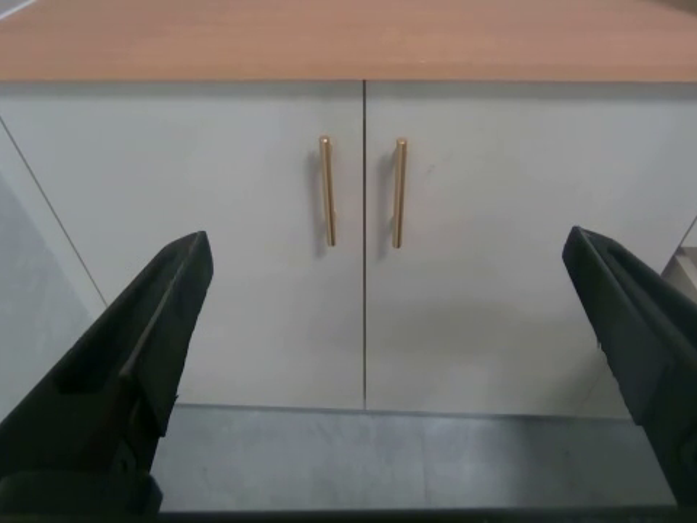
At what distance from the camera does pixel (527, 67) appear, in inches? Close to 16.1 inches.
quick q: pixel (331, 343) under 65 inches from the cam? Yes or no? Yes.
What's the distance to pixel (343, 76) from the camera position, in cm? That's 42.4 centimeters.
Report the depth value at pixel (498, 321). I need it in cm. Approximately 67.7 centimeters.
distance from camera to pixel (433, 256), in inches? Somewhere near 23.3 inches.
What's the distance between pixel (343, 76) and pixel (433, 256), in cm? About 25.4 centimeters, straight-line.
